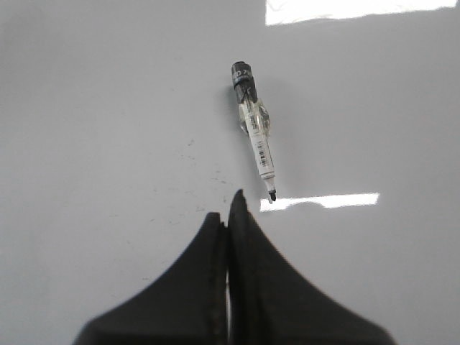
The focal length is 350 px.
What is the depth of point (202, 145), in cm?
35.5
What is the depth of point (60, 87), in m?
0.370
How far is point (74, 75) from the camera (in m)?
0.372
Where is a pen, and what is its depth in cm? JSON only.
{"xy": [254, 120], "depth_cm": 33.4}
